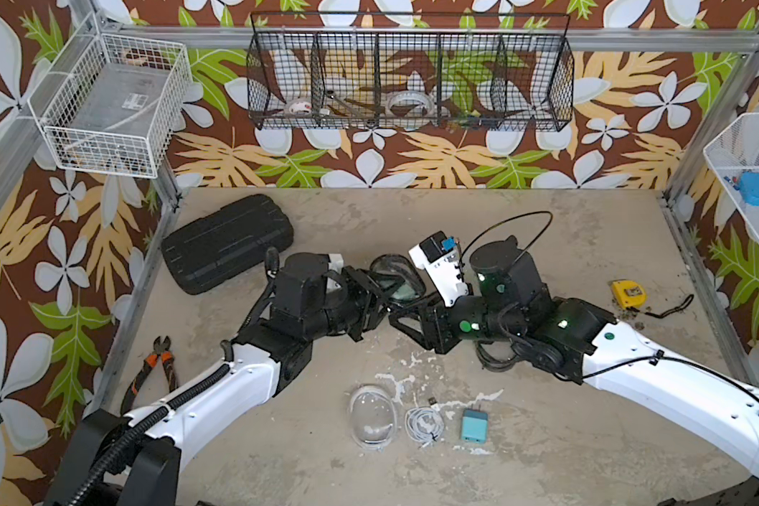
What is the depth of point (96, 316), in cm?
97.4
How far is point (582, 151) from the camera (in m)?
1.186
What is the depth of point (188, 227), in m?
1.096
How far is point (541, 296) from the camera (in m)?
0.601
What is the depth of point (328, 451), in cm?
86.3
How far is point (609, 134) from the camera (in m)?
1.154
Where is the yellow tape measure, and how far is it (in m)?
(629, 295), 1.031 m
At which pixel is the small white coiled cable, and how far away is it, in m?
(426, 425), 0.891 m
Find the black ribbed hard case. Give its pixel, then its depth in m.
(255, 227), 1.098 m
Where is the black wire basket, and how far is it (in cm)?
(318, 72), 98.5 cm
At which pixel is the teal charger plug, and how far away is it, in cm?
(475, 425), 87.3 cm
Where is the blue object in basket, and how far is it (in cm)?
(756, 188), 87.2 cm
